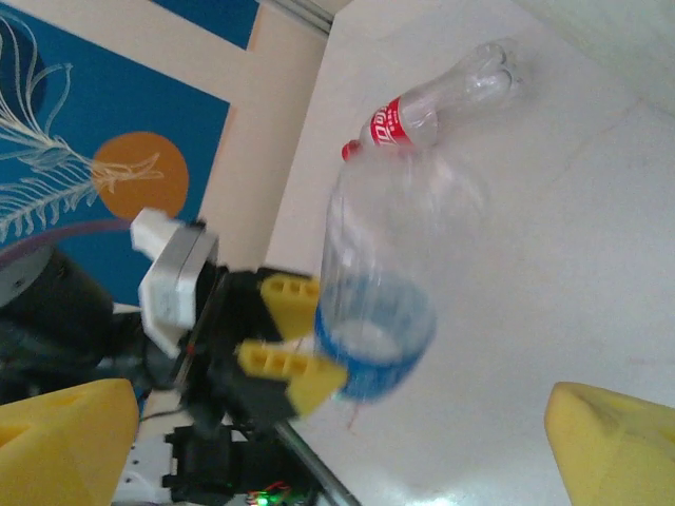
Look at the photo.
Prompt: How far away does the spot at pixel x=290, y=221 sit from the point where this was shot? Roughly is fine.
Response: It's roughly 73 centimeters from the lens.

Prompt: Depth check: is the spot at pixel x=49, y=147 in front of the spot at pixel x=299, y=328 from the camera's point of view?
Response: No

Prompt: How far are the spot at pixel x=49, y=147 and the spot at pixel x=290, y=221 from each other? Roughly is fine.
Response: It comes to 40 centimeters.

Prompt: The spot at pixel x=459, y=277: less than 30 centimeters from camera?
Response: No

Prompt: What's the camera's distance to the spot at pixel x=397, y=453? Roughly is fine.
Response: Roughly 39 centimeters from the viewpoint.

